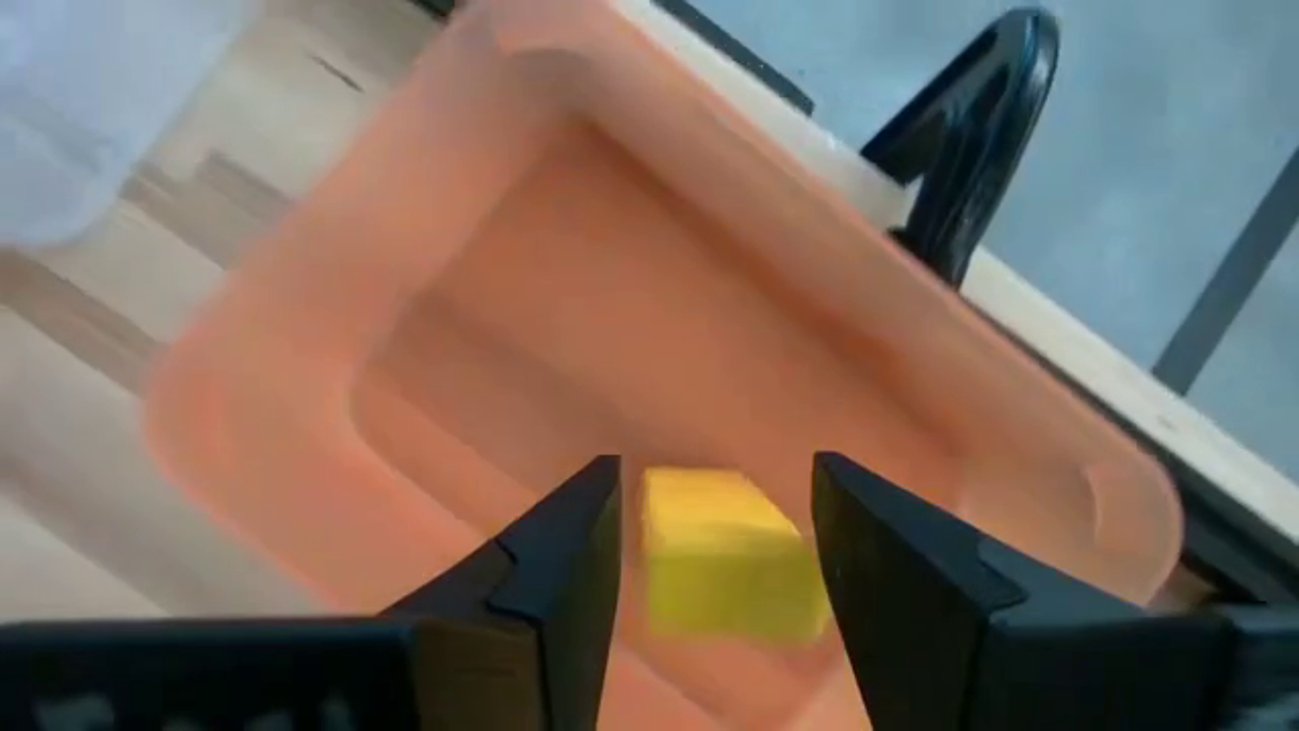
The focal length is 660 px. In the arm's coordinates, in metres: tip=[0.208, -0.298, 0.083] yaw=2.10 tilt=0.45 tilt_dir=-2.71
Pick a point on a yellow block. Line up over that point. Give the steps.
Yellow block: at (733, 571)
Spot straight below the gripper: (682, 452)
Offset right in the picture ≈ 0.000 m
Offset up in the picture ≈ -0.014 m
Picture right, in the arm's axes = (cos(yaw), sin(yaw)) = (cos(2.10), sin(2.10)) = (-0.505, 0.863)
Picture up, in the arm's axes = (-sin(yaw), cos(yaw)) = (-0.863, -0.505)
Move = offset right * picture right + offset up * picture up = 0.000 * (-0.505, 0.863) + (-0.014) * (-0.863, -0.505) = (0.012, 0.007) m
New position = tip + move = (0.208, -0.298) + (0.012, 0.007) = (0.220, -0.291) m
Length of the move = sqrt(0.012^2 + 0.007^2) = 0.014 m
Lined up before moving (within 0.02 m)? 0.014 < 0.02, so yes
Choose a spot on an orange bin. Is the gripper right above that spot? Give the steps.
Orange bin: at (583, 273)
Spot straight below the gripper: (682, 452)
Offset right in the picture ≈ -0.031 m
Offset up in the picture ≈ 0.054 m
Picture right, in the arm's axes = (cos(yaw), sin(yaw)) = (cos(2.10), sin(2.10)) = (-0.505, 0.863)
Picture up, in the arm's axes = (-sin(yaw), cos(yaw)) = (-0.863, -0.505)
Move = offset right * picture right + offset up * picture up = -0.031 * (-0.505, 0.863) + 0.054 * (-0.863, -0.505) = (-0.031, -0.054) m
New position = tip + move = (0.208, -0.298) + (-0.031, -0.054) = (0.177, -0.352) m
Length of the move = sqrt((-0.031)^2 + (-0.054)^2) = 0.062 m
Lined up (within 0.02 m)? 0.062 >= 0.02, so no
